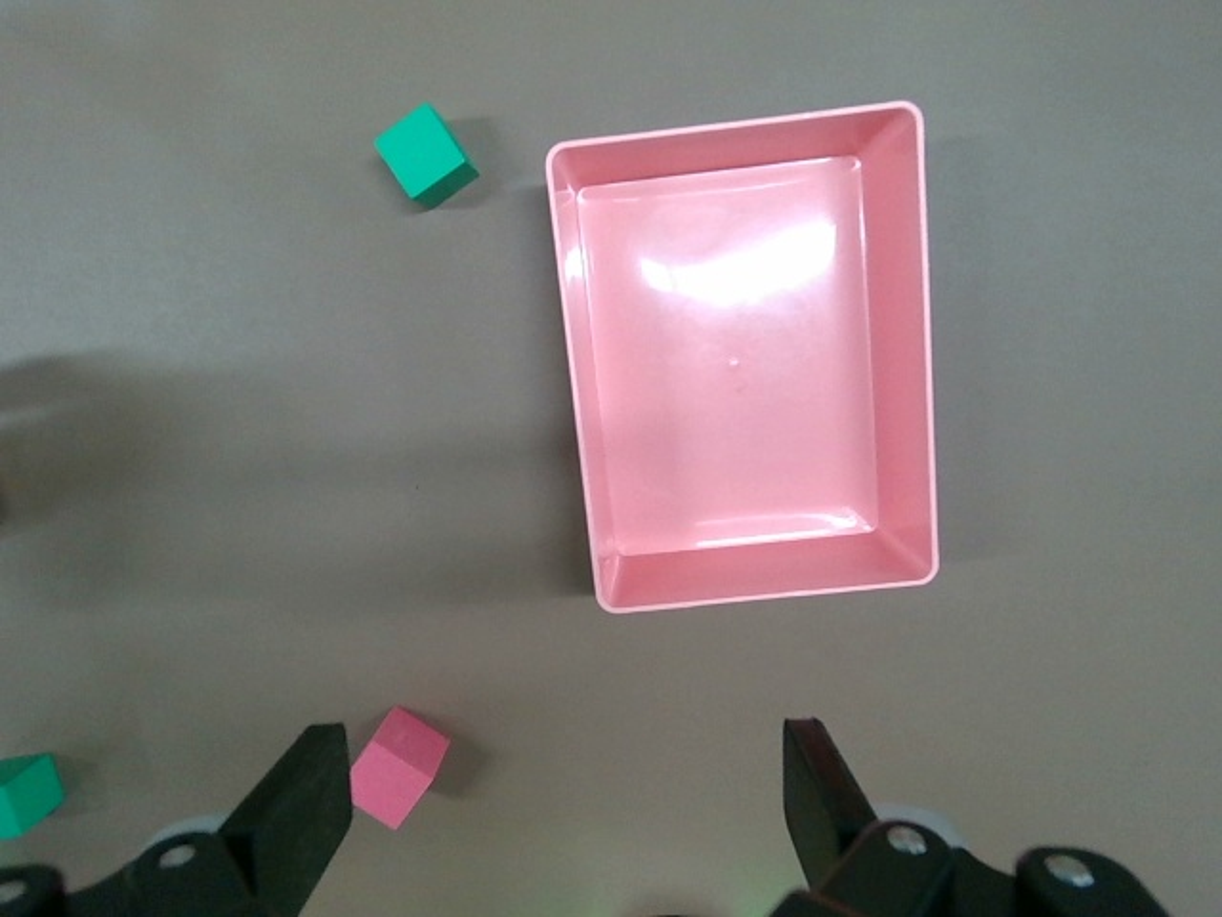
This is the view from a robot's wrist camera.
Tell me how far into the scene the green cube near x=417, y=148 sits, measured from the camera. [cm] approx. 52.6 cm
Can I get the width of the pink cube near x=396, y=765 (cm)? approx. 6.2 cm
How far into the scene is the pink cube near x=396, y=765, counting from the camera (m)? approx. 0.608 m
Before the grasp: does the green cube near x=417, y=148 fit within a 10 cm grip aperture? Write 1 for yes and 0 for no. 1
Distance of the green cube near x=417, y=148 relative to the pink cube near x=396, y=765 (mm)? approx. 484 mm
